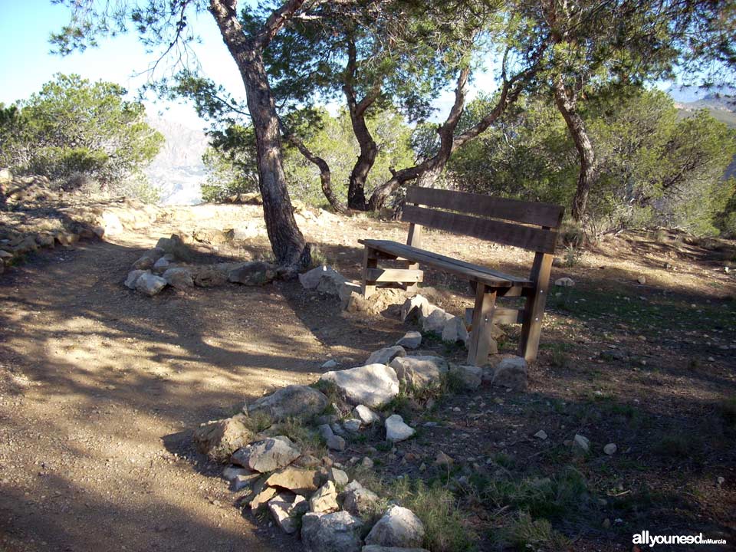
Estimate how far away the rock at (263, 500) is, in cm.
288.1
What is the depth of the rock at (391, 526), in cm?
247.5
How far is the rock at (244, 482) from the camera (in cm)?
306.1
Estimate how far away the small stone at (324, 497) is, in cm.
273.2
